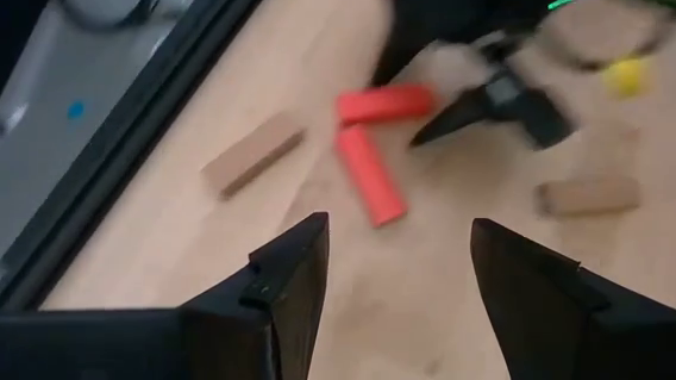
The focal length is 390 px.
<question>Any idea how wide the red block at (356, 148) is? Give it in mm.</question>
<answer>24</answer>
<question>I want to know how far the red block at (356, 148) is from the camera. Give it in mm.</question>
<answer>285</answer>
